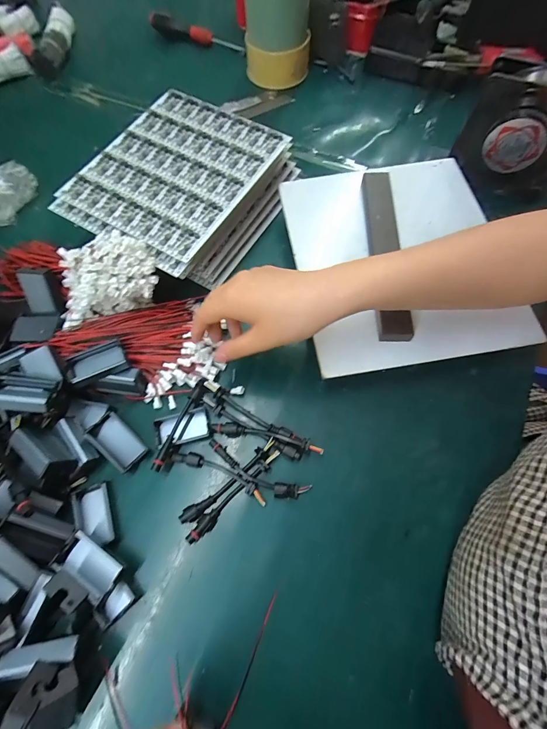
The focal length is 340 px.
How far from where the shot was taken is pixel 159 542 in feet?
0.995

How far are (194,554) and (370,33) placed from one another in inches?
28.48

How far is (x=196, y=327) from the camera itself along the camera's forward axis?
30.4 centimetres

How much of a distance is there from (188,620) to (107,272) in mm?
305

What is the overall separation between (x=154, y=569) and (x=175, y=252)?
0.290m

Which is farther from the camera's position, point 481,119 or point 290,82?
point 290,82

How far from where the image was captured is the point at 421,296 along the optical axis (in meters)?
0.276

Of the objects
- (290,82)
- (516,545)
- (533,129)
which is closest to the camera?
(516,545)

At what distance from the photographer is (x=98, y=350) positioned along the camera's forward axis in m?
0.331

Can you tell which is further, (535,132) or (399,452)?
(535,132)

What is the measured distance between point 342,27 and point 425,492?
641 millimetres

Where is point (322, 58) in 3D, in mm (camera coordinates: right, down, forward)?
(76, -478, 529)

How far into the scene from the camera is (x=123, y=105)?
0.501 metres

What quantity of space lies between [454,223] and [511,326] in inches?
5.20

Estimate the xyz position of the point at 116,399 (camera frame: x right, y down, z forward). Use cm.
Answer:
(-16.1, 3.6, 34.6)

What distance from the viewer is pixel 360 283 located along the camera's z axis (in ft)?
0.825

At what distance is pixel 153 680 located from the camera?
0.848 feet

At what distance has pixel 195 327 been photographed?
0.305m

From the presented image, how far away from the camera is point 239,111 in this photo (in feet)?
1.638

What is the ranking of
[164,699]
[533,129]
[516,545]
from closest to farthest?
[516,545]
[164,699]
[533,129]

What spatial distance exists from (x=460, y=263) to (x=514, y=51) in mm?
489

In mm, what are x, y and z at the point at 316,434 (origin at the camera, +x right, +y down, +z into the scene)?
(42, 68, 330)

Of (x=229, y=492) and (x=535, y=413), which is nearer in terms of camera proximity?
(x=229, y=492)
